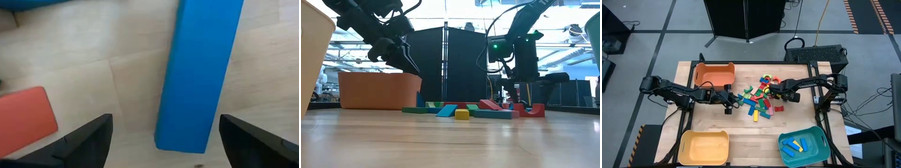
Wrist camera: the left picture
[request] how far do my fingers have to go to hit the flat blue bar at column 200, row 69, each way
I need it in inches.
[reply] 0.6 inches right / 1.2 inches up / 0.0 inches forward
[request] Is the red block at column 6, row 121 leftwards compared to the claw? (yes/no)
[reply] yes
